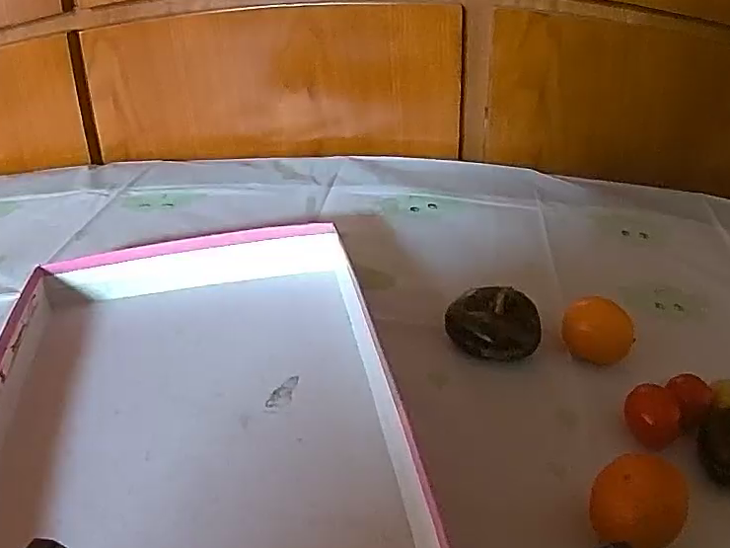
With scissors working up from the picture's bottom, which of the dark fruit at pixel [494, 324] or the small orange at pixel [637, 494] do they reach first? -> the small orange
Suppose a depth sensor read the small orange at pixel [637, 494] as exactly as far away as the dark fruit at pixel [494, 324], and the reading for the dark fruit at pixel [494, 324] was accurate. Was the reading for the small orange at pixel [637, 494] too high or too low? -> too high
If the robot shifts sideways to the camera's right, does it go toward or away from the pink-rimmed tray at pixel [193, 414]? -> away from
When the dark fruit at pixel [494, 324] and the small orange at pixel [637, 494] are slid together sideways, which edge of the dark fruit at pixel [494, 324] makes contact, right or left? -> right
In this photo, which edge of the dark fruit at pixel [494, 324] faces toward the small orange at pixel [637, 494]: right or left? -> right
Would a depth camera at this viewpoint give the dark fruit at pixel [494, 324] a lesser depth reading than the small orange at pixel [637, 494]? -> no
